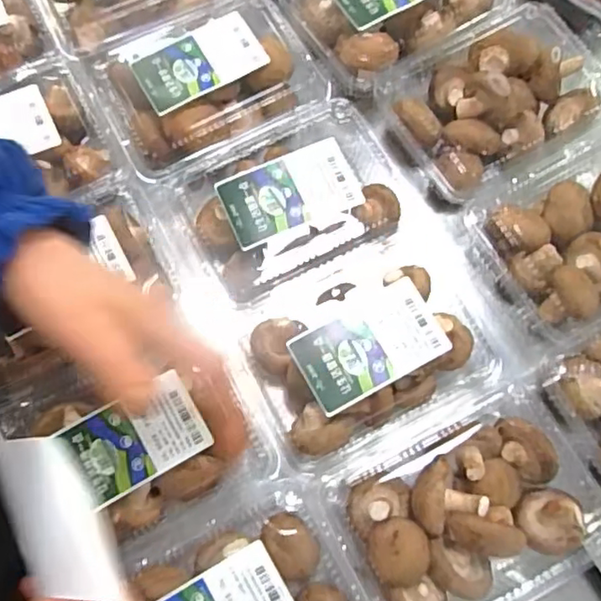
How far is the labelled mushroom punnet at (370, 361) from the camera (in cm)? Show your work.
Endpoints: (258, 392), (477, 285)
Physical size ≈ 18.0 cm
Size in pixels = √((477 - 258)² + (392 - 285)²) = 244 px
Focal length ≈ 600 px
Depth = focal length × physical size / size in pixels = 600 × 18.0 / 244 = 44.3 cm
